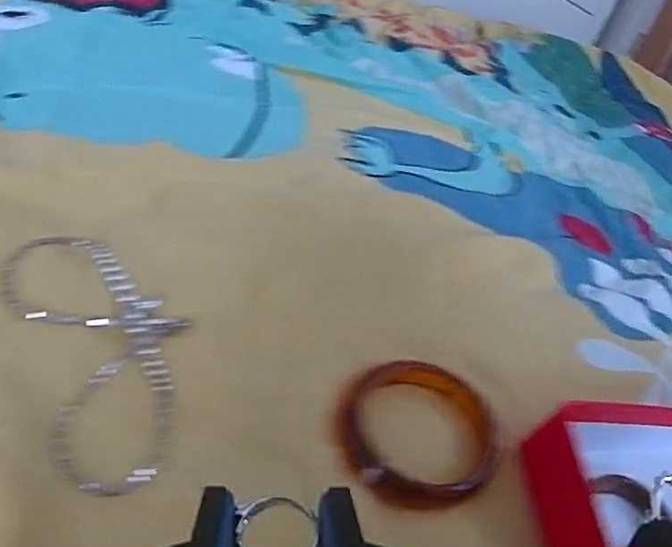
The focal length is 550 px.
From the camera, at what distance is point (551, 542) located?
21.3cm

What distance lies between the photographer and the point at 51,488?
0.525 ft

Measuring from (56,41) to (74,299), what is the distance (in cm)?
32.3

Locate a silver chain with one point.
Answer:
(142, 323)

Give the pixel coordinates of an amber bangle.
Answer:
(417, 442)

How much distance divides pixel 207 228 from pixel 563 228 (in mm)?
328

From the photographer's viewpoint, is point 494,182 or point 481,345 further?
point 494,182

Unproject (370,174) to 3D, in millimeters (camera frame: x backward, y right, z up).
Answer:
(-396, 26, 71)

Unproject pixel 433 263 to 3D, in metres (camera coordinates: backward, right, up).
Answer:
(-0.339, 0.060, 0.007)

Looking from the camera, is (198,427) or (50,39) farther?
(50,39)

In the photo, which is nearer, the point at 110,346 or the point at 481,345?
the point at 110,346

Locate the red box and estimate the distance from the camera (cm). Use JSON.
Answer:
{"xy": [547, 473], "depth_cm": 22.9}

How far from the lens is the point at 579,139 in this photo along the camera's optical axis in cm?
74.7

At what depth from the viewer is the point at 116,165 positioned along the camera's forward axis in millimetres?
300

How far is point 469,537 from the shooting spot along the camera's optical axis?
0.209 meters

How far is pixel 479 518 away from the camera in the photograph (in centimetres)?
21.8

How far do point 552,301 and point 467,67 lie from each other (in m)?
0.547

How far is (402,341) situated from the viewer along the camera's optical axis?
279 mm

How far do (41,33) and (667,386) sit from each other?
597 mm

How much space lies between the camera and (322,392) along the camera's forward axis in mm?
238
